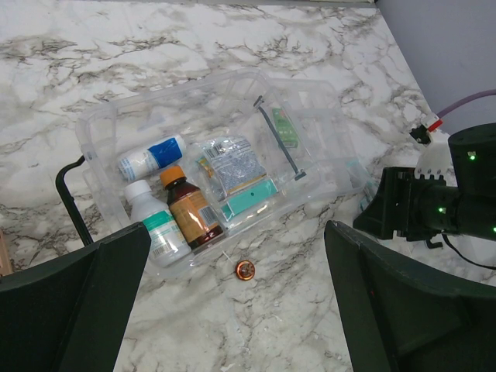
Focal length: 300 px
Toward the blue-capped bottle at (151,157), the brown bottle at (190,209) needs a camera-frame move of 0.05 m to the left, 0.06 m up and 0.01 m forward.
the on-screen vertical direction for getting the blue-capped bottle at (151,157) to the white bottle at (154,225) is down
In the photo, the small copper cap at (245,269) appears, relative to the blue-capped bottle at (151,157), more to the right.
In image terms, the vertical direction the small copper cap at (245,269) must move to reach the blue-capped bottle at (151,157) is up.
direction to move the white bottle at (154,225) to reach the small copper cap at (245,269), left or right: right
